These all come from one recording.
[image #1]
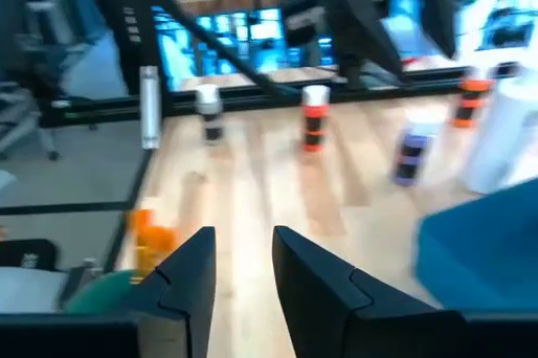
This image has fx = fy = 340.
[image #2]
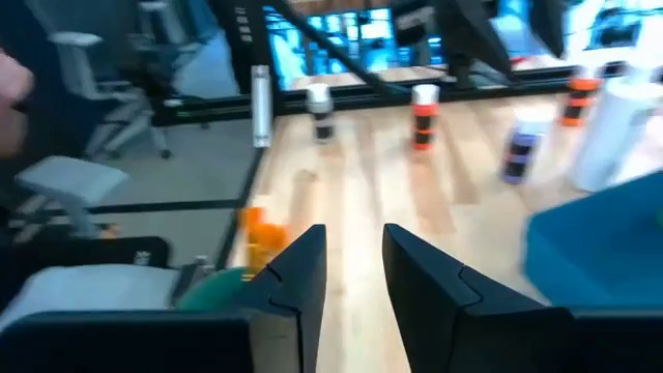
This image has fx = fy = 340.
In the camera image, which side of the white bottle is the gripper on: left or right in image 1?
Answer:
left
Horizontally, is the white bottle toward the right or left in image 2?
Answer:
right
